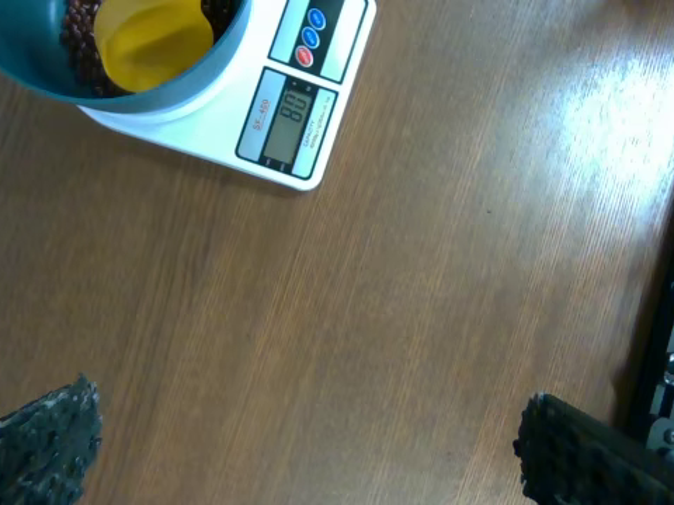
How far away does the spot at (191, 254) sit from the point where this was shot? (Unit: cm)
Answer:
About 33 centimetres.
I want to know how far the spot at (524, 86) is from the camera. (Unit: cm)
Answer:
35 centimetres or so.
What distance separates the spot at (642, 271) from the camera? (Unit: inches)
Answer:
13 inches.
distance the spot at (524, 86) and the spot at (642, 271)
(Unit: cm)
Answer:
I get 16 centimetres.
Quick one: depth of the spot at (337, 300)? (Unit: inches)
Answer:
Roughly 13 inches from the viewpoint.
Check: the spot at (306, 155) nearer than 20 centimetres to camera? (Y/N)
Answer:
N
